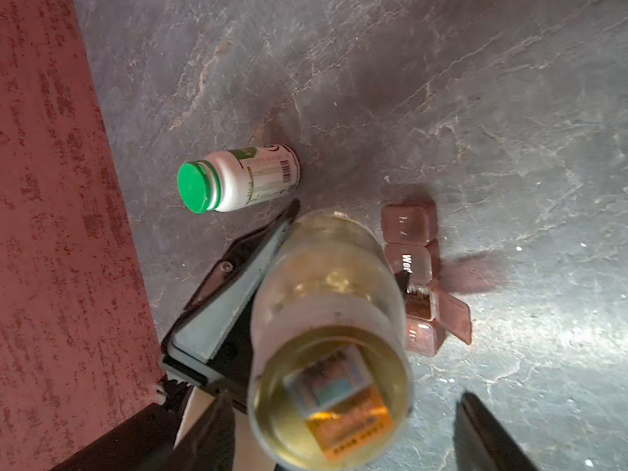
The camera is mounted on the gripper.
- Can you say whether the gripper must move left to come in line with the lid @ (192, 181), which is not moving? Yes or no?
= yes
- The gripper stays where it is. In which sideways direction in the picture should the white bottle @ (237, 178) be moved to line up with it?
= right
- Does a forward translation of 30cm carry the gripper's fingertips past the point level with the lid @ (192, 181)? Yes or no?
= yes
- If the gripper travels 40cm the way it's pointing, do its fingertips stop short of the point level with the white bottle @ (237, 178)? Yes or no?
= no
